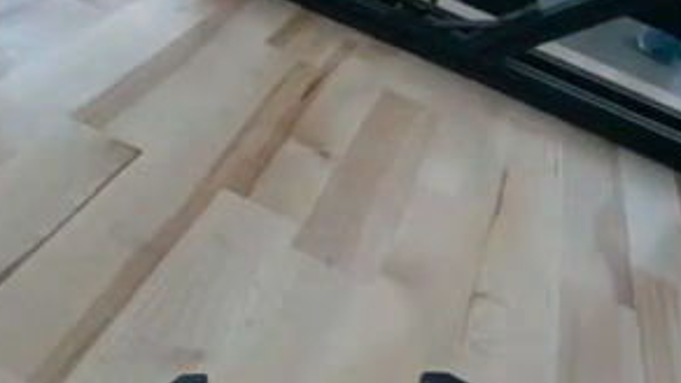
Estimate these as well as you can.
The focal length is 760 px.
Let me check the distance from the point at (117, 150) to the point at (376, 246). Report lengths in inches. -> 5.3 inches
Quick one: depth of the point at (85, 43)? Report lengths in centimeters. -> 44.3 centimeters
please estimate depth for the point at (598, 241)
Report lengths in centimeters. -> 46.5 centimeters
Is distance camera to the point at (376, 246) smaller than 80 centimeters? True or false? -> True
